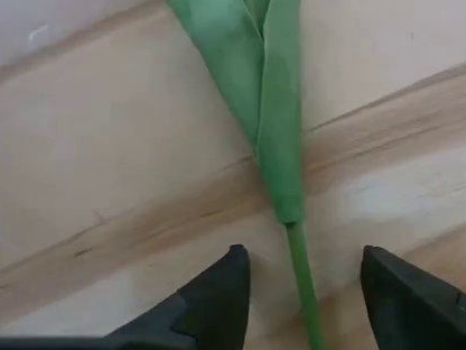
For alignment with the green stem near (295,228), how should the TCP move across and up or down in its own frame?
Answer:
0.2 in to the left and 0.5 in up
